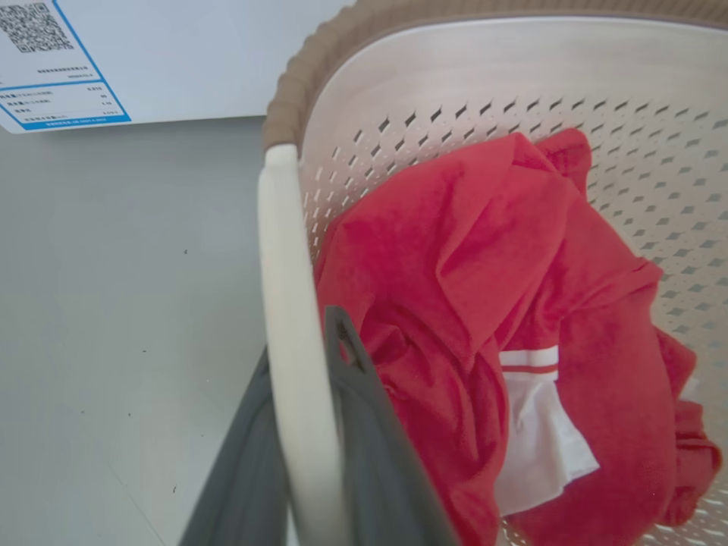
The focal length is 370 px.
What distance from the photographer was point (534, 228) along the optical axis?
0.17m

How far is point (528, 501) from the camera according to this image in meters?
0.16

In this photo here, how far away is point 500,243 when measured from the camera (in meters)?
0.17

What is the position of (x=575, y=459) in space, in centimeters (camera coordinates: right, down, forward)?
(8.8, 7.8, 16.1)

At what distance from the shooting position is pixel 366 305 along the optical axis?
15.6 centimetres

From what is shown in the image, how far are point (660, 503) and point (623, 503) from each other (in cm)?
1.3

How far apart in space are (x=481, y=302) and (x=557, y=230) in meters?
0.05

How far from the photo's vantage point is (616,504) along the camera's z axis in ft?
0.52

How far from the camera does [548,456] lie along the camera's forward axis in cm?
16.1

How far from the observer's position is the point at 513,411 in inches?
6.46

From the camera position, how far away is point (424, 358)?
16.1cm

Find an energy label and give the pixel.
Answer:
(10, 61)

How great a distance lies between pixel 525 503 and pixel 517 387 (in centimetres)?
5.0

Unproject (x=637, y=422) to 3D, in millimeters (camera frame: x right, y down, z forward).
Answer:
(112, 62, 160)

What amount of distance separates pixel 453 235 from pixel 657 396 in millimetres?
107
